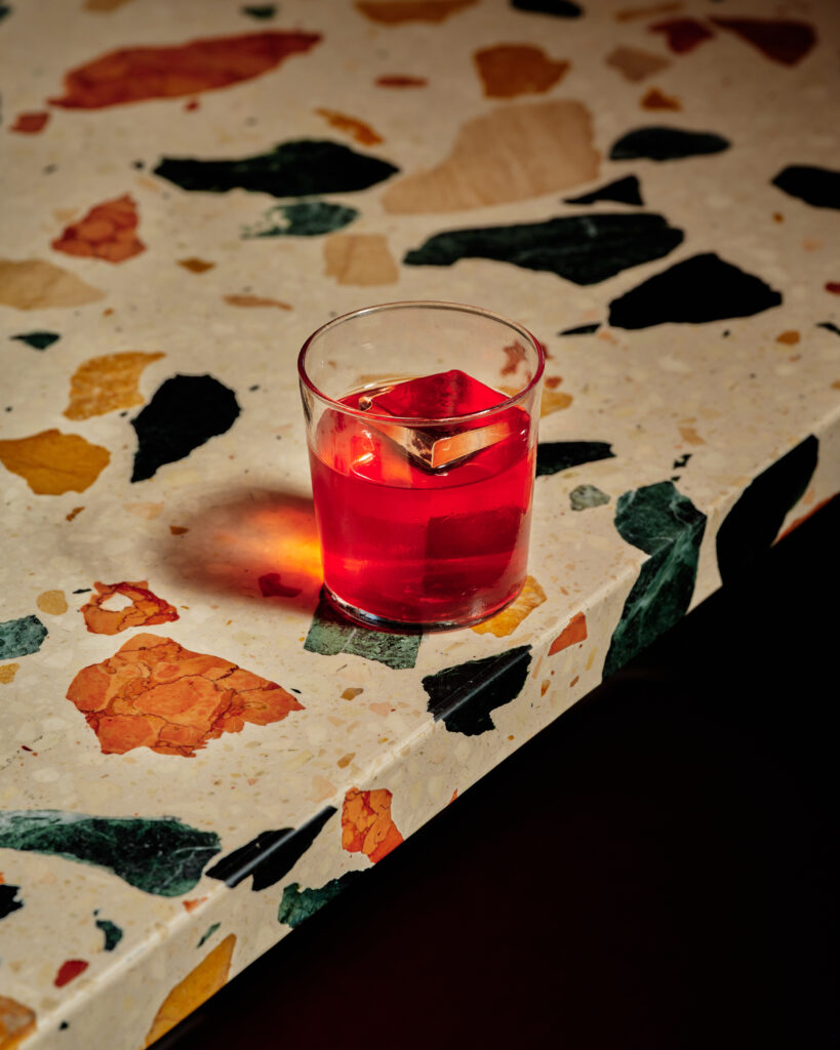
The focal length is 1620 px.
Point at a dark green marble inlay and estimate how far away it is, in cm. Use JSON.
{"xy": [559, 246], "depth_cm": 65.9}
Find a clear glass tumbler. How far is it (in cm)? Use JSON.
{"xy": [422, 459], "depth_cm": 44.5}
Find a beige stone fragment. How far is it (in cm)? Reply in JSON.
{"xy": [504, 161], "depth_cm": 73.1}
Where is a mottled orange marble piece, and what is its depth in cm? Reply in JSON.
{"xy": [177, 69], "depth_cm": 82.7}
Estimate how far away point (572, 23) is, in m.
0.888
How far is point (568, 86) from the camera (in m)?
0.818
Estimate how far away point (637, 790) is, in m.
0.601
